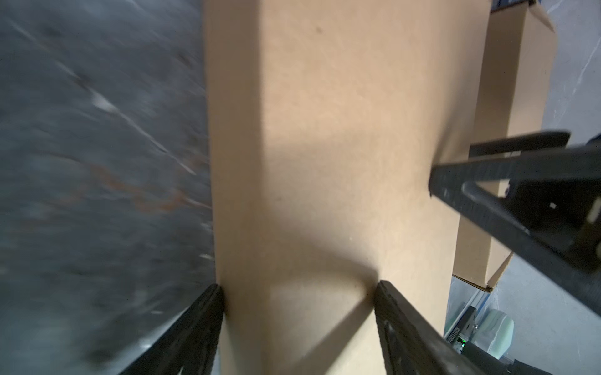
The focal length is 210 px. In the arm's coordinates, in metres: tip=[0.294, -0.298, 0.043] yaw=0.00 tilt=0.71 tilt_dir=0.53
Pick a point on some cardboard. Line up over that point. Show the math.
Cardboard: at (520, 48)
Going straight down, the gripper lands at: (298, 299)
Offset right in the image ≈ 0.236 m
Offset up in the image ≈ 0.147 m
Image right, in the arm's axes = (cos(yaw), sin(yaw)) = (cos(0.00), sin(0.00)) = (1.000, 0.000)
Image up, in the arm's axes = (-sin(yaw), cos(yaw)) = (0.000, 1.000)
Move = offset right * image right + offset up * image up = 0.236 * (1.000, 0.000) + 0.147 * (0.000, 1.000) = (0.236, 0.147) m
Target = tip + move = (0.294, -0.298) + (0.236, 0.147) = (0.530, -0.151) m
Distance to move = sqrt(0.236^2 + 0.147^2) = 0.278 m
Lined up before the move (within 0.02 m)? 0.278 >= 0.02, so no
